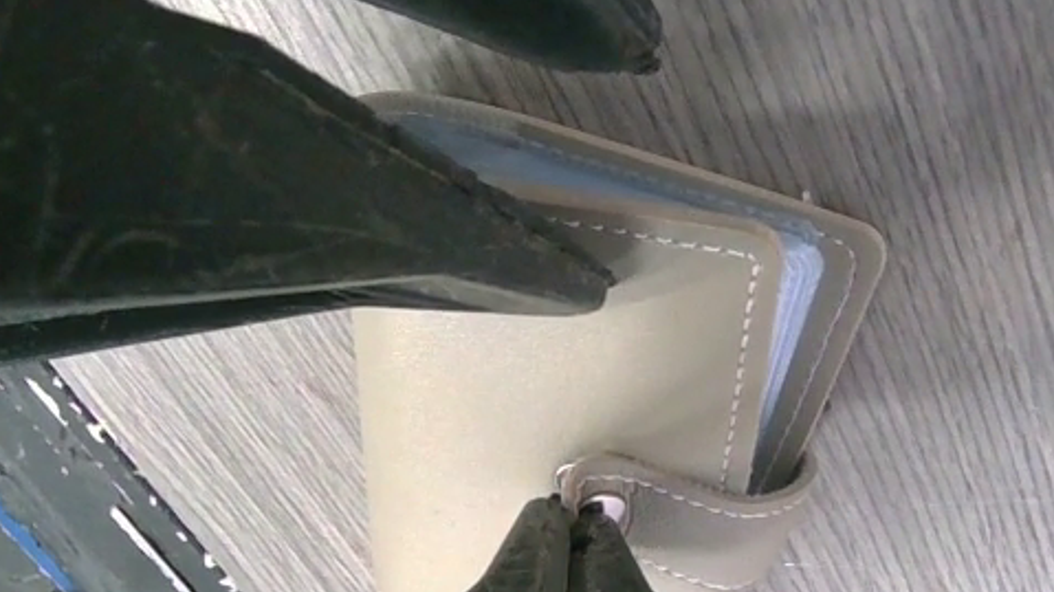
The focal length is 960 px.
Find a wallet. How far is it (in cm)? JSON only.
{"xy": [637, 406], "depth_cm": 13.7}
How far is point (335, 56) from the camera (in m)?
0.15
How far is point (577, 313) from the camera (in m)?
0.12
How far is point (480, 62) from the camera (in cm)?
14.2
